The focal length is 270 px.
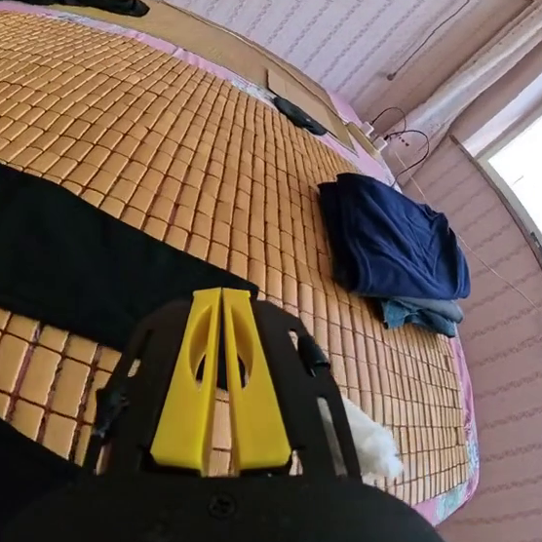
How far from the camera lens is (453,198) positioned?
131.2cm

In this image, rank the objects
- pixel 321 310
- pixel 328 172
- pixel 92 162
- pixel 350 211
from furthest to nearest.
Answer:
pixel 328 172, pixel 350 211, pixel 321 310, pixel 92 162

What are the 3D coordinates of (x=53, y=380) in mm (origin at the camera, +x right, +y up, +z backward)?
(-146, -74, -136)

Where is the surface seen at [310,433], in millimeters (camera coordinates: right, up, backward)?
(11, -40, -62)

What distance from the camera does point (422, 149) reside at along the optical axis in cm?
153.0

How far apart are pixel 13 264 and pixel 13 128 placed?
0.689 ft

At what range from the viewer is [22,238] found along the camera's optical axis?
0.532 feet

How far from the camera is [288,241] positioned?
0.380 metres

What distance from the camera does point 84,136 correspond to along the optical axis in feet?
0.855

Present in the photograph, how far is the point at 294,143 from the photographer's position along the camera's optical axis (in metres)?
0.599

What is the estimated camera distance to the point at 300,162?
55.5 centimetres

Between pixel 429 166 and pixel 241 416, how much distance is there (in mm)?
1909

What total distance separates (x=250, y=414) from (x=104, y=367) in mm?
155

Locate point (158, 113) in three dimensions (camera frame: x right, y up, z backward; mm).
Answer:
(-166, 250, -365)

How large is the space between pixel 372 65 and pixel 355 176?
4.990 feet

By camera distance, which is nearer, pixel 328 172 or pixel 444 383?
pixel 444 383

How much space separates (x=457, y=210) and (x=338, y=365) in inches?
54.92

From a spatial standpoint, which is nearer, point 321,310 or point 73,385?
point 73,385

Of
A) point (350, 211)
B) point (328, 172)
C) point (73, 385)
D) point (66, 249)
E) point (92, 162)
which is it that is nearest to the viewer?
point (73, 385)

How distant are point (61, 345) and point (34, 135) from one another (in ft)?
0.855

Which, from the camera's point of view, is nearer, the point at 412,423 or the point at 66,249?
the point at 66,249

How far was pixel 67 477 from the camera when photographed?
4.32 inches

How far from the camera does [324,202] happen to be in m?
0.485
